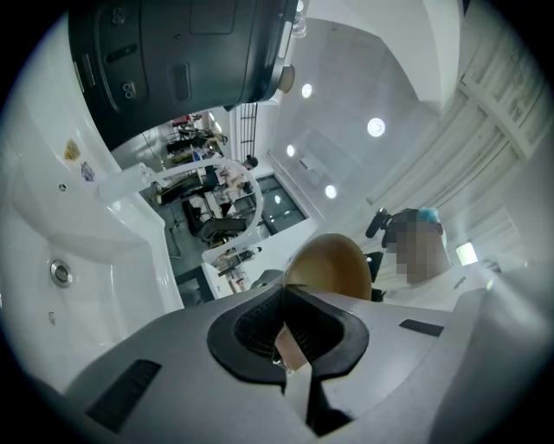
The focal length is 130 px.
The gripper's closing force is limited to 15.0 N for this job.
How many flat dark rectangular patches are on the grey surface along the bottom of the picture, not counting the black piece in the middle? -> There are two dark rectangular patches.
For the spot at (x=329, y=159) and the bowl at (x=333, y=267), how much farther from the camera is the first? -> Roughly 4.05 m.
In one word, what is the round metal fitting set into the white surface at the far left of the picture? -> Drain
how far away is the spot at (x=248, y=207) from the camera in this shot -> That's 5.81 m.
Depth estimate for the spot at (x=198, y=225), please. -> It's 1.26 m away.
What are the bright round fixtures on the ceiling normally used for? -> Lighting the room
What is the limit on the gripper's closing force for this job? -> The closing force is limited to 15.0 N.
